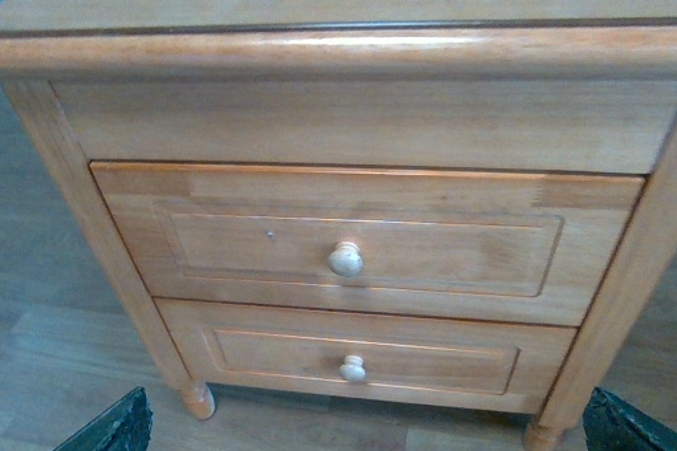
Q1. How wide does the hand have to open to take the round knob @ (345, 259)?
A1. 0.024 m.

